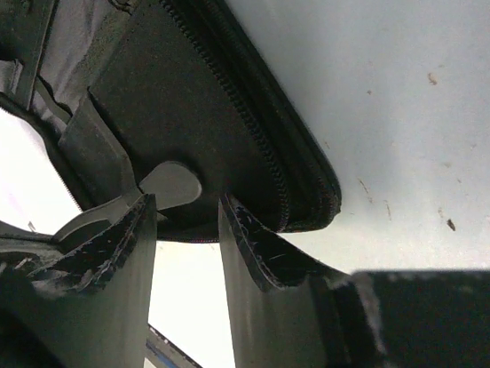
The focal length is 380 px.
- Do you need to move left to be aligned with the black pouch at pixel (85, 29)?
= Yes
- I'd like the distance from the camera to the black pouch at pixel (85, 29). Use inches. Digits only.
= 6
